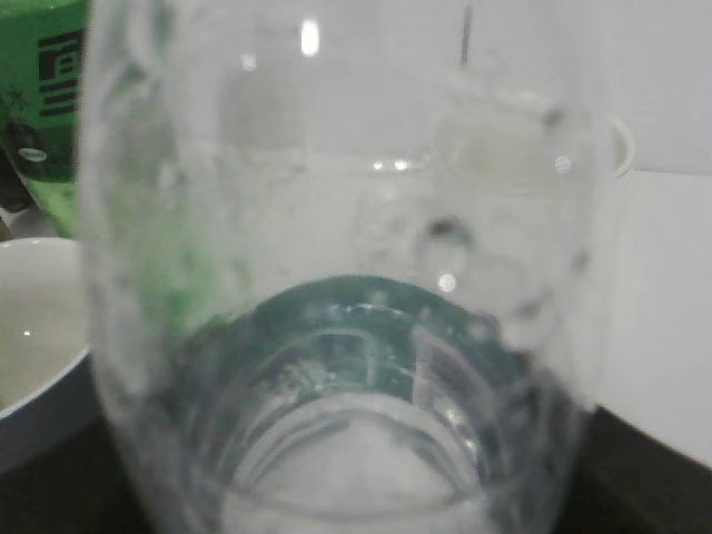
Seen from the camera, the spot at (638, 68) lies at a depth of 30.5 cm.
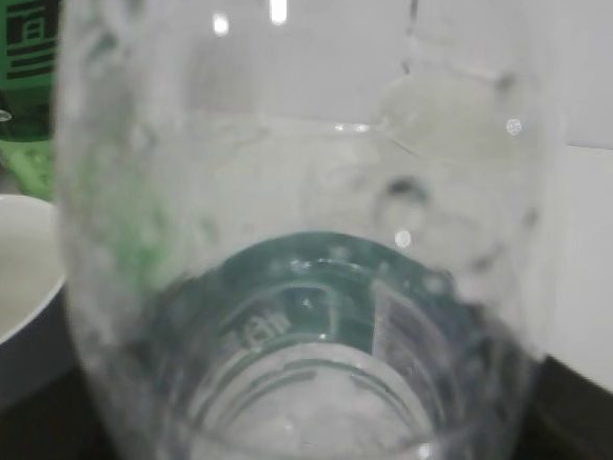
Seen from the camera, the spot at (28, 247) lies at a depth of 19.2 cm.
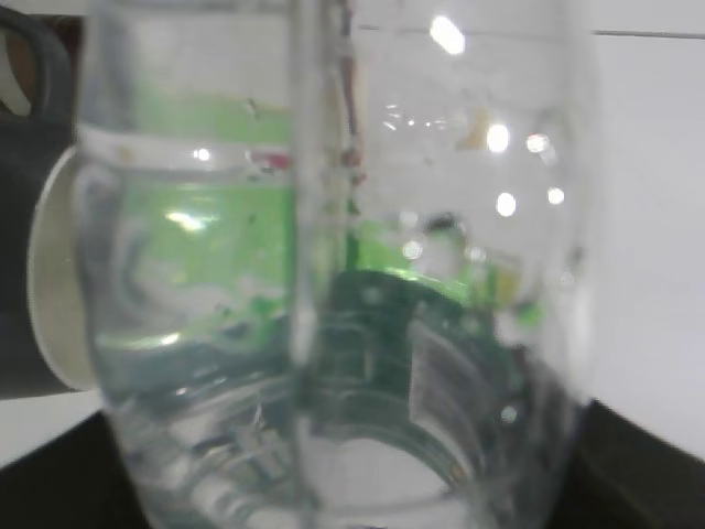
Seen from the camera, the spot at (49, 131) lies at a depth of 14.0 cm.
